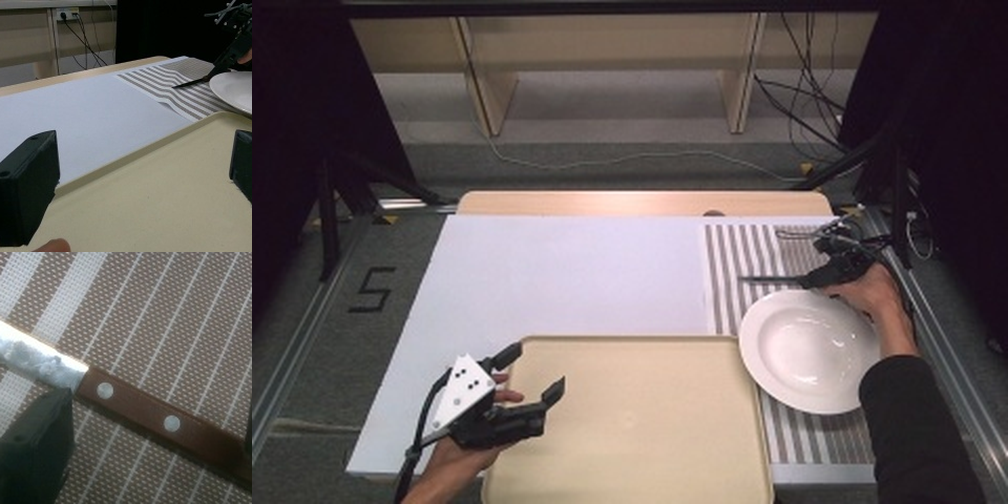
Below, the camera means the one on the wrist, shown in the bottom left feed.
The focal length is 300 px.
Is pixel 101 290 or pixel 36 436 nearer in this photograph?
pixel 36 436

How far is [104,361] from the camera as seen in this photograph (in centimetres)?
12.4

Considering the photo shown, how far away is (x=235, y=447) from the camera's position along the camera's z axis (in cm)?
10.4

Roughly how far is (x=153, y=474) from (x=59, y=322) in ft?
0.242

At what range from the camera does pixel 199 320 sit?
0.131m

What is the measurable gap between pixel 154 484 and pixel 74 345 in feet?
0.215

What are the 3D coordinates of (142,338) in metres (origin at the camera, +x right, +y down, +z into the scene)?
(0.007, -0.017, 0.127)

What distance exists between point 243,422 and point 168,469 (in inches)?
1.48

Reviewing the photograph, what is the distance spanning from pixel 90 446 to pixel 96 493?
19 millimetres

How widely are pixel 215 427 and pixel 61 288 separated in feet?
0.282

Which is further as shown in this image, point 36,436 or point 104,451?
point 104,451

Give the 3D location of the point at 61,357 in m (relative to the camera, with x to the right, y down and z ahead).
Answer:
(-0.026, -0.008, 0.120)

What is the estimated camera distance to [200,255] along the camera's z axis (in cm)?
13.7

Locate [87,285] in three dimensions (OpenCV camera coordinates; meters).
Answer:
(-0.016, -0.040, 0.129)

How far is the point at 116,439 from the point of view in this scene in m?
0.119

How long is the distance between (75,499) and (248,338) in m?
0.100

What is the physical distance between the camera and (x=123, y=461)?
11.8cm

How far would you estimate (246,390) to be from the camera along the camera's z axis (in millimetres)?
127

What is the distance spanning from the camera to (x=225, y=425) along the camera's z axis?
0.403 ft

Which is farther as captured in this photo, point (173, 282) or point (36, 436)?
point (173, 282)

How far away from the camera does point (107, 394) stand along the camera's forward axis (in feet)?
0.377
